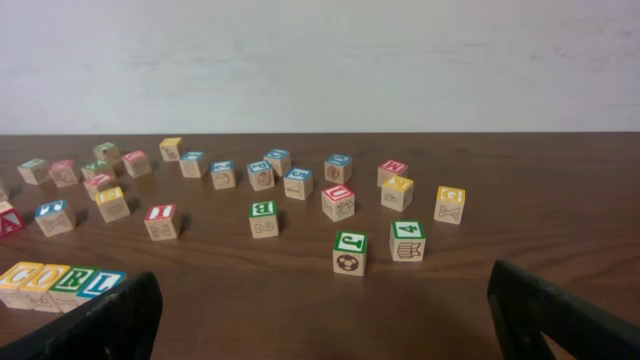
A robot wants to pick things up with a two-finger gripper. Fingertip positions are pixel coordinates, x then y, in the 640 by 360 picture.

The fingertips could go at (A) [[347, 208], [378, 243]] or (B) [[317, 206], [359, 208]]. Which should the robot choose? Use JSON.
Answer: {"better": "B", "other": "finger_hits_object"}

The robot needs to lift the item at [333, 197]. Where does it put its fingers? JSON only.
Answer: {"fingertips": [[319, 215], [355, 202]]}

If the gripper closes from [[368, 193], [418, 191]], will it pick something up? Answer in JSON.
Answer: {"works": true}

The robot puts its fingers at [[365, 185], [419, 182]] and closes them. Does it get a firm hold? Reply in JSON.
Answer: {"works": true}

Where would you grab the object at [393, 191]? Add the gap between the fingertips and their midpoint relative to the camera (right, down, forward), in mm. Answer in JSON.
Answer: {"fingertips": [[366, 189], [420, 187]], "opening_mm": 72, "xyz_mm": [103, 13, 434]}

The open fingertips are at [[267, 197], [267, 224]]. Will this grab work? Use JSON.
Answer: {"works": false, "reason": "finger_hits_object"}

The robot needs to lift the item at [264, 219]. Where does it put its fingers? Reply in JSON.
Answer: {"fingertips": [[243, 227], [288, 222]]}

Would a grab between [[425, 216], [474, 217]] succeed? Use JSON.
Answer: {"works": true}

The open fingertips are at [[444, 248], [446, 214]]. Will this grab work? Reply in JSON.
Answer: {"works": false, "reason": "finger_hits_object"}

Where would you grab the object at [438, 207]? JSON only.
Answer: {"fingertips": [[425, 205], [471, 216]]}

